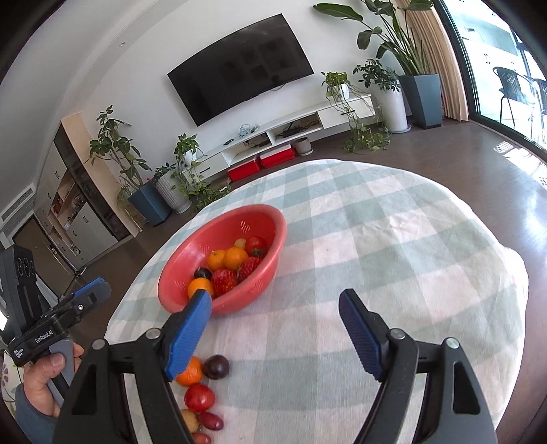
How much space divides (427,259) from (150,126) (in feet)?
8.888

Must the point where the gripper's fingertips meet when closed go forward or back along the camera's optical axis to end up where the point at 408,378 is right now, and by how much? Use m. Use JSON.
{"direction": "back", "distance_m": 0.084}

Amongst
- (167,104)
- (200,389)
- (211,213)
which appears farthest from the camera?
(167,104)

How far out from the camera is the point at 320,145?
200.6cm

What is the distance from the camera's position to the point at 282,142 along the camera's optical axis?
6.232ft

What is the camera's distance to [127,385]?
19.7 cm

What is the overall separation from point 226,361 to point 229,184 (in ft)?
7.132

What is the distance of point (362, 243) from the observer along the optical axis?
23.5cm

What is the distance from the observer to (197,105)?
176.4cm

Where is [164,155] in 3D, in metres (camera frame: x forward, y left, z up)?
(2.134, 1.324, 0.977)

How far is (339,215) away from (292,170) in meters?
0.253

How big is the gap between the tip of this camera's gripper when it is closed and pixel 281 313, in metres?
0.095

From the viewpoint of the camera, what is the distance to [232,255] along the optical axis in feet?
0.896

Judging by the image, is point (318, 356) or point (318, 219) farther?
point (318, 219)

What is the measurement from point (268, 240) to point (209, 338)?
153mm

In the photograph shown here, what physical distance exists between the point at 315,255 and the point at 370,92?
1.991m

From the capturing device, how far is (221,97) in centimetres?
172.6

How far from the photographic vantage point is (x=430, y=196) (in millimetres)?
233

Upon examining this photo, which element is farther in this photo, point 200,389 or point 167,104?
point 167,104

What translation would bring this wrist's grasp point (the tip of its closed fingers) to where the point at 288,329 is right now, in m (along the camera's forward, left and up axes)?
(0.065, -0.013, -0.056)

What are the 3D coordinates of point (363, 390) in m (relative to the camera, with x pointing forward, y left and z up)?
(0.119, -0.069, -0.119)

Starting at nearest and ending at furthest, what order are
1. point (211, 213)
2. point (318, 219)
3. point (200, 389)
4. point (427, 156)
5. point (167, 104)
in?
point (200, 389)
point (318, 219)
point (211, 213)
point (427, 156)
point (167, 104)

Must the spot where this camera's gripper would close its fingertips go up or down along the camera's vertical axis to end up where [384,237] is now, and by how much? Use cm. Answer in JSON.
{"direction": "up", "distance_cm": 3.6}

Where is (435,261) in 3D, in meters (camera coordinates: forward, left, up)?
(0.167, -0.165, -0.025)

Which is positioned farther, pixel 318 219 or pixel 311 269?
pixel 318 219

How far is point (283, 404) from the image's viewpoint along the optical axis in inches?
5.35

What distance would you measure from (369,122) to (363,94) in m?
0.305
